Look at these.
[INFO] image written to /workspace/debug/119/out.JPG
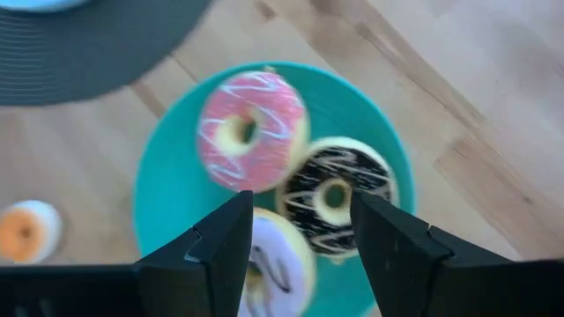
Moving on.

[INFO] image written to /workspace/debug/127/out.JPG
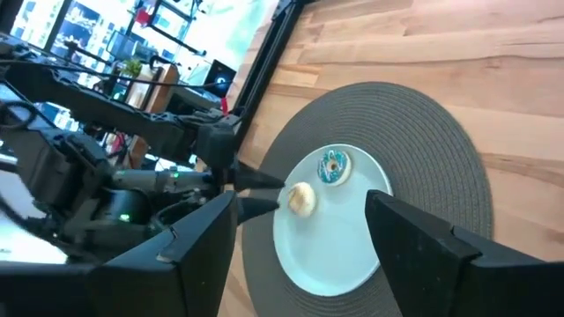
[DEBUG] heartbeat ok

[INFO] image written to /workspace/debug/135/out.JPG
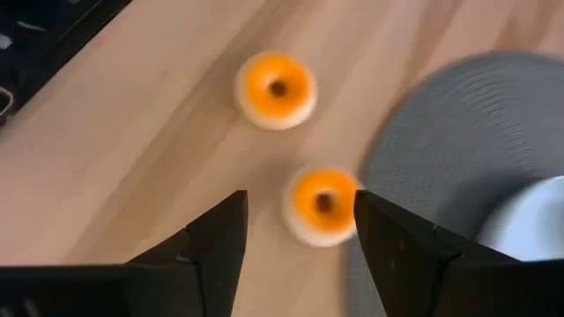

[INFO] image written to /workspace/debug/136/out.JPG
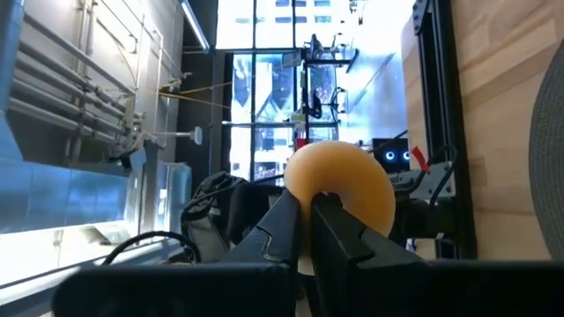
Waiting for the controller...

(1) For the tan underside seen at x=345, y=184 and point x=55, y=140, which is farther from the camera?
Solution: Point x=55, y=140
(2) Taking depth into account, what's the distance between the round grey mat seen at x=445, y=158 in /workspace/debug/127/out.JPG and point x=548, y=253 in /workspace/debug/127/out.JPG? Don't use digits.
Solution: Eleven centimetres
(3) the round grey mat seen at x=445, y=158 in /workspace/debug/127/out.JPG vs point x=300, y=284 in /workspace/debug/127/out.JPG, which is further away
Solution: Point x=300, y=284 in /workspace/debug/127/out.JPG
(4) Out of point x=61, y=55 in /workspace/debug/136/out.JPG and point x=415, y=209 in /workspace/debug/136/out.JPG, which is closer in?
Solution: Point x=415, y=209 in /workspace/debug/136/out.JPG
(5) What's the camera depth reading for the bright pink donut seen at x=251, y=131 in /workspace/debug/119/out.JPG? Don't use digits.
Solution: Twenty centimetres
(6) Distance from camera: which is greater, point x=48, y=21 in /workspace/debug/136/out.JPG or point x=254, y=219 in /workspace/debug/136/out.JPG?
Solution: Point x=48, y=21 in /workspace/debug/136/out.JPG
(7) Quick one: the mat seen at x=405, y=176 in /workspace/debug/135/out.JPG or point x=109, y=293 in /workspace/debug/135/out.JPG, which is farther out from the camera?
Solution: The mat seen at x=405, y=176 in /workspace/debug/135/out.JPG
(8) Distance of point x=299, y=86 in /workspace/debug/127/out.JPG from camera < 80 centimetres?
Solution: Yes
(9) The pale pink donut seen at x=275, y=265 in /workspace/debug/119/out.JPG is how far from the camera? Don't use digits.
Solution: Seventeen centimetres
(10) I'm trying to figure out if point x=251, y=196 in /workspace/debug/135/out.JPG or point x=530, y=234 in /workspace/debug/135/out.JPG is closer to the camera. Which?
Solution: Point x=251, y=196 in /workspace/debug/135/out.JPG
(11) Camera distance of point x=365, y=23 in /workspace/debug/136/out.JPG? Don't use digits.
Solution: Three hundred fifty-one centimetres
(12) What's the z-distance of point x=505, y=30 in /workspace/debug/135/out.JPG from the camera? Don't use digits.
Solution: Twenty-five centimetres
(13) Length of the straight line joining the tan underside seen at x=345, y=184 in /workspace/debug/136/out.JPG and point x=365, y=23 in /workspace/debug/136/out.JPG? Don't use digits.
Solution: Three hundred ninety-three centimetres
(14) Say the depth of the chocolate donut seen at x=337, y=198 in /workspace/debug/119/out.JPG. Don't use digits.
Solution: Nineteen centimetres
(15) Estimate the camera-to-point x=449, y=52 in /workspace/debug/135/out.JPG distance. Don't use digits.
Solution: Twenty-three centimetres
